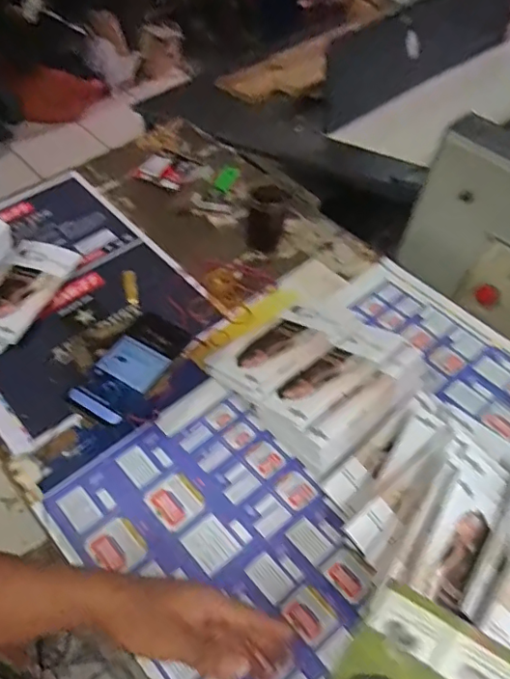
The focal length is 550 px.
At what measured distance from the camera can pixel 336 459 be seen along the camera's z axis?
60.9 centimetres

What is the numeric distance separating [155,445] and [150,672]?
0.777 feet

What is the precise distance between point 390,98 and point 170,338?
2.899 feet

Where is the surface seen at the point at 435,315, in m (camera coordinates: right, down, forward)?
(0.244, -0.030, 0.789)

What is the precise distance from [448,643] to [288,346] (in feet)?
1.26

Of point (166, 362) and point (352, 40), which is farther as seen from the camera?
point (352, 40)

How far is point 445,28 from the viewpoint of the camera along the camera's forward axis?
1.26 meters

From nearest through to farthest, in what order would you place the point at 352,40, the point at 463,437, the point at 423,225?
1. the point at 463,437
2. the point at 423,225
3. the point at 352,40

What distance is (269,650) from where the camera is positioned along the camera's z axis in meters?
0.42

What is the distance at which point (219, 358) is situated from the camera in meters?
0.70

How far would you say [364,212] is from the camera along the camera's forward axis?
70.03 inches

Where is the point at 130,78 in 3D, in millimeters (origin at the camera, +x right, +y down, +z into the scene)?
(-517, -1069, 2281)

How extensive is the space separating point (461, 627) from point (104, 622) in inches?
9.62

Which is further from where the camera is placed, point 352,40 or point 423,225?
point 352,40

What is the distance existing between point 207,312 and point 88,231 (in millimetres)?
243

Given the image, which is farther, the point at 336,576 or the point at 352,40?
the point at 352,40

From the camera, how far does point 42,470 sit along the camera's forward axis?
596mm

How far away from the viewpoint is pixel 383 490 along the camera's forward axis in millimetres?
577

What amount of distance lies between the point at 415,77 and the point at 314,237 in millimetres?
636

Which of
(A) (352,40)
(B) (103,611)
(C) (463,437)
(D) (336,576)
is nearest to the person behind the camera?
(B) (103,611)

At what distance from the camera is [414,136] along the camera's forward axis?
3.807ft

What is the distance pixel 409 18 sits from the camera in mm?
1162

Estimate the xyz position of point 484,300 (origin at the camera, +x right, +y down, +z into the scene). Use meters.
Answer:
(0.320, -0.053, 0.820)
